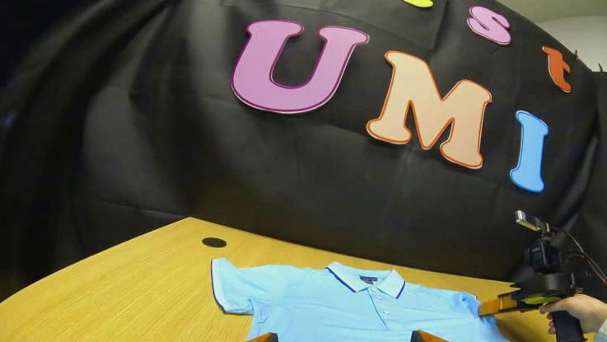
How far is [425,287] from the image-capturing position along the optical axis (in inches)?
18.11

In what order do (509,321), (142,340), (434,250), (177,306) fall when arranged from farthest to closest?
(434,250) > (509,321) > (177,306) > (142,340)

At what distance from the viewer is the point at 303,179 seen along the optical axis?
2.067 feet

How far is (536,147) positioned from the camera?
57.4 cm

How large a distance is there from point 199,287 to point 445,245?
1.951 feet

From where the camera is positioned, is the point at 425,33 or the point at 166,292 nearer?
the point at 166,292

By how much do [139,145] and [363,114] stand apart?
0.599m

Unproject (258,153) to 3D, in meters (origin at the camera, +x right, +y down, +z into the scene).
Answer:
(-0.111, -0.050, 0.639)

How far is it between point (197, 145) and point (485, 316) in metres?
0.769

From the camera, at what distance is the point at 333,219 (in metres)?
0.622

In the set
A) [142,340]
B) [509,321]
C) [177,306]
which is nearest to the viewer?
[142,340]

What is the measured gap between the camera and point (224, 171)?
2.113 feet

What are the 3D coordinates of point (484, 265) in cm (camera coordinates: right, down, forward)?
(51.8, 28.8, 57.7)

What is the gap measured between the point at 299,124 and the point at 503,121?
1.869ft

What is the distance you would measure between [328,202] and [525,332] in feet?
1.835

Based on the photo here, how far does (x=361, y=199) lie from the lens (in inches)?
24.29

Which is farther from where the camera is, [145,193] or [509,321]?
[145,193]

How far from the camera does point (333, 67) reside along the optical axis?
2.061ft

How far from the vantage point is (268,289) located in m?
0.374

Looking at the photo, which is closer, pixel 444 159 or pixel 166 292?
pixel 166 292

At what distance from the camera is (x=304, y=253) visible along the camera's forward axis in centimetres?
57.7

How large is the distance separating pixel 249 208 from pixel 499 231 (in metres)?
0.690

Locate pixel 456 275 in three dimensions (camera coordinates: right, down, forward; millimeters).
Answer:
(429, 321, 592)
